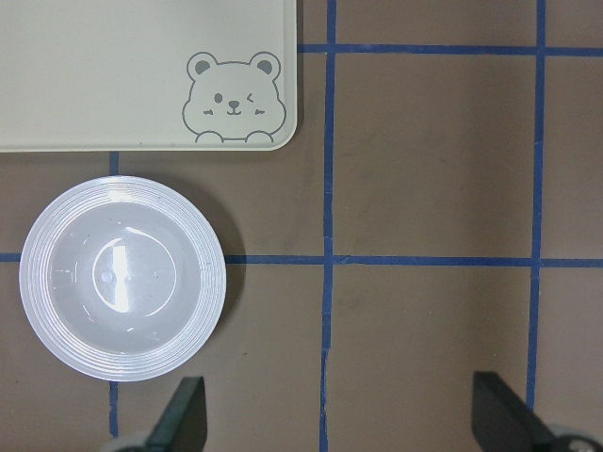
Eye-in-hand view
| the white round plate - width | 223mm. |
